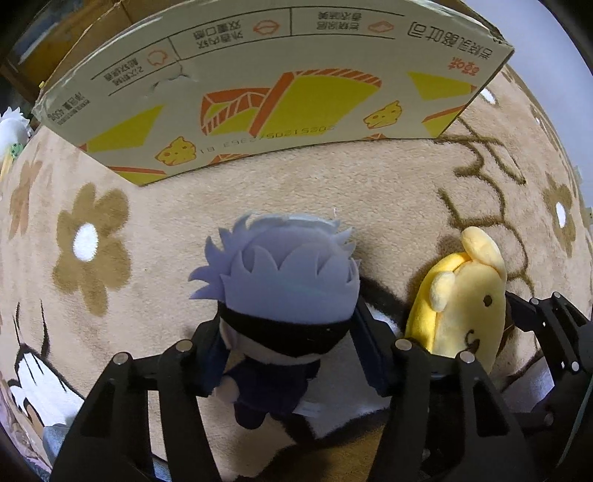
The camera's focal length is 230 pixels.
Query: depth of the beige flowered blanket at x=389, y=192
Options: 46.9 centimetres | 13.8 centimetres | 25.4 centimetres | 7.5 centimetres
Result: 13.8 centimetres
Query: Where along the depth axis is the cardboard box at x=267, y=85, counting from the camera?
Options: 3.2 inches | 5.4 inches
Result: 3.2 inches
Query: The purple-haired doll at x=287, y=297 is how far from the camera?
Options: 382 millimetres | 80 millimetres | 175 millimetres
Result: 80 millimetres
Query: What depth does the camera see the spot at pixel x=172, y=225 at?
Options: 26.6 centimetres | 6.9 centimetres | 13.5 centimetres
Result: 13.5 centimetres
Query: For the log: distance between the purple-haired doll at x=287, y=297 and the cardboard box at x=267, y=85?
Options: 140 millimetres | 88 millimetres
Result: 88 millimetres
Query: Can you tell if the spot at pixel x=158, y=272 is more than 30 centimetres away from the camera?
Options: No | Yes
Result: No
